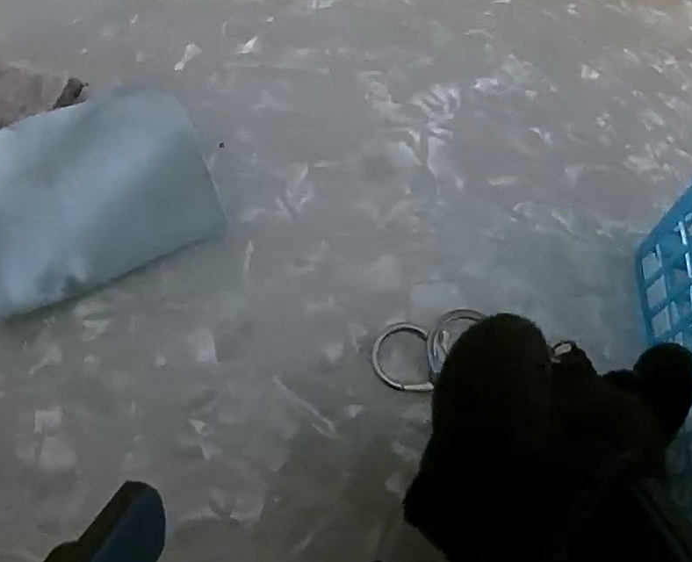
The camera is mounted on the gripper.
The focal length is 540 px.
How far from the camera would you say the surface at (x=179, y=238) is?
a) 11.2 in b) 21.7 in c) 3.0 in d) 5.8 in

d) 5.8 in

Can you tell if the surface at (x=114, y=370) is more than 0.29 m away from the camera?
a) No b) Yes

a) No

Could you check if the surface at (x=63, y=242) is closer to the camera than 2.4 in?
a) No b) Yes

a) No

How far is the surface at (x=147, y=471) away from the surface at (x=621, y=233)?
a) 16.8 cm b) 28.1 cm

a) 16.8 cm

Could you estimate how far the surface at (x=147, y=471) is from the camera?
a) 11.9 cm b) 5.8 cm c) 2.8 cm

a) 11.9 cm

